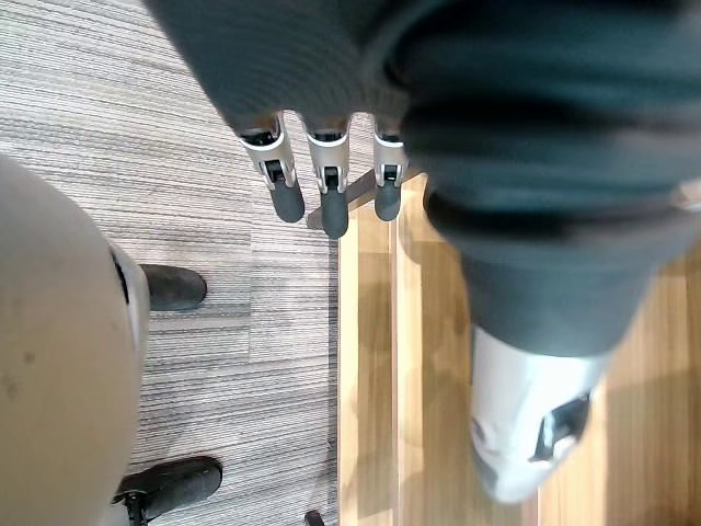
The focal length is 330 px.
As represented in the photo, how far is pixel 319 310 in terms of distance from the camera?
0.578 m

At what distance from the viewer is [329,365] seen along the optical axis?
583 mm

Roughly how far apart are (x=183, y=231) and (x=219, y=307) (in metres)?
0.125

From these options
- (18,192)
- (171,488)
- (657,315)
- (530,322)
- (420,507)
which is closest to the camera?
(530,322)

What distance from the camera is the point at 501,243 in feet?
0.177

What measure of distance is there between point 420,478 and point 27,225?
0.368m

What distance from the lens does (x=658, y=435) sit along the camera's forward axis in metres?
0.241

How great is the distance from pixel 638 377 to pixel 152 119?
63.6 cm

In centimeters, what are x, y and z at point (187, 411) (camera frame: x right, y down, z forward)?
(-25.6, 20.6, 49.1)

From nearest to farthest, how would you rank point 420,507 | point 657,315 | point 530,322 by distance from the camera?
point 530,322
point 657,315
point 420,507

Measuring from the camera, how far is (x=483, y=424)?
93mm

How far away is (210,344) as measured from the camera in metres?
0.505

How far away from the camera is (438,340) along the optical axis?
1.143 ft

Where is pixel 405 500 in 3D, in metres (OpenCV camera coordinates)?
(0.046, 0.234, 0.341)

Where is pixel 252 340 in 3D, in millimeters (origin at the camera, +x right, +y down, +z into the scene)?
(-174, 109, 530)

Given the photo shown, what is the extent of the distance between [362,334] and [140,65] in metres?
0.517

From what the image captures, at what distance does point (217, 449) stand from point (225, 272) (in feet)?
0.890

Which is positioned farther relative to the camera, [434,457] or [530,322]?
[434,457]

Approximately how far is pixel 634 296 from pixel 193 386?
21.72 inches

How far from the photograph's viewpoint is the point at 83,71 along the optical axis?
0.460 metres

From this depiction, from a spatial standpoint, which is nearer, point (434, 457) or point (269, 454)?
point (434, 457)

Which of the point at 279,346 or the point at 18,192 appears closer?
the point at 18,192

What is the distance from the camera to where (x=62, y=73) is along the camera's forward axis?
45.0 cm
